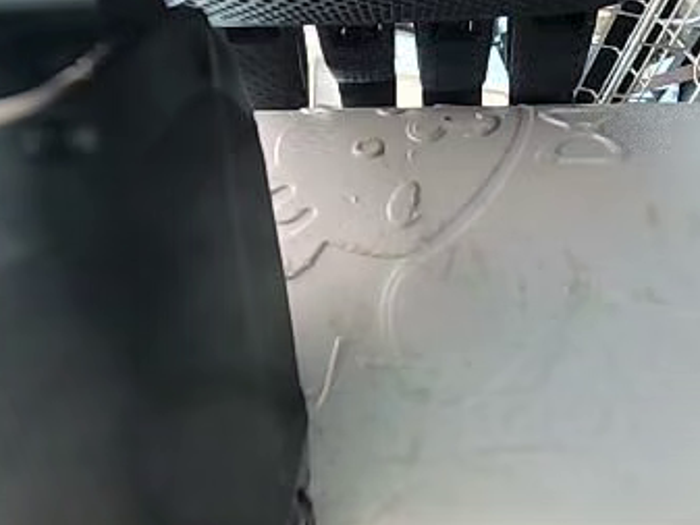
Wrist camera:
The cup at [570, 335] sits 2.8 inches from the camera.
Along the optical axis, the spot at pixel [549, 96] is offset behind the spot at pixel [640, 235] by 1.6 inches.
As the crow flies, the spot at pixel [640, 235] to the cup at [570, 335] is 0.6 inches.
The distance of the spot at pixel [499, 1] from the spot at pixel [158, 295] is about 2.1 inches.
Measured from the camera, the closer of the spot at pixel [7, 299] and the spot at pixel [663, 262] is the spot at pixel [7, 299].
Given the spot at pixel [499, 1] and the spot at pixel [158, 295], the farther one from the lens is the spot at pixel [499, 1].
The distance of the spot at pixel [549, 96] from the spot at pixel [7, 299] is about 3.8 inches.
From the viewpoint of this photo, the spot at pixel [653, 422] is 2.7 inches away.
